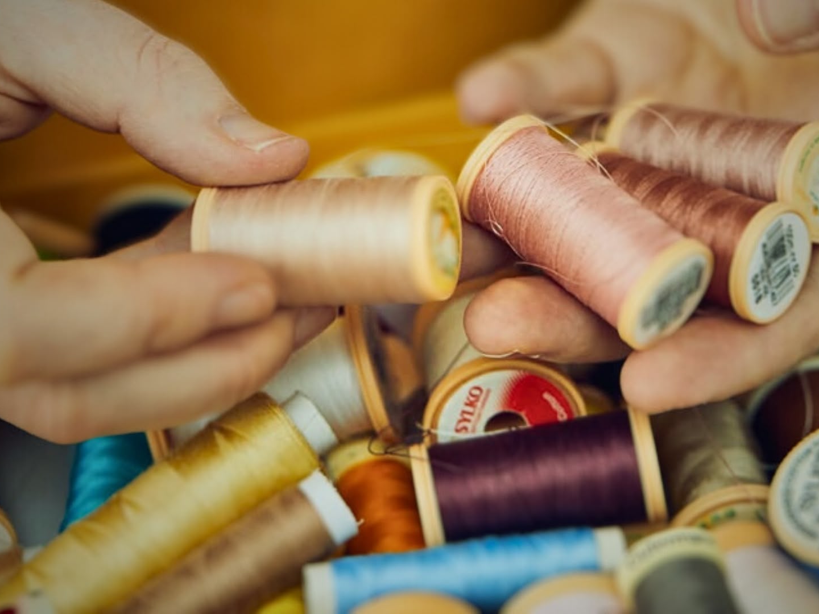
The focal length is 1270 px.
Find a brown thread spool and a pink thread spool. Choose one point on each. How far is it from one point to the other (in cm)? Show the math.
Brown thread spool: pixel (339, 237), depth ≈ 22.5 cm
Pink thread spool: pixel (584, 231), depth ≈ 23.3 cm
Gap in the image plane ≈ 4.4 cm
Depth gap = 23.3 - 22.5 = 0.8 cm
Straight-line distance = √(gap in the image plane² + depth gap²) = √(4.4² + 0.8²) = 4.5 cm
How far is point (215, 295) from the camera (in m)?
0.209
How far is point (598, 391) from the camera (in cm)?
26.7
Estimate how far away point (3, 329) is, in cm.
19.9
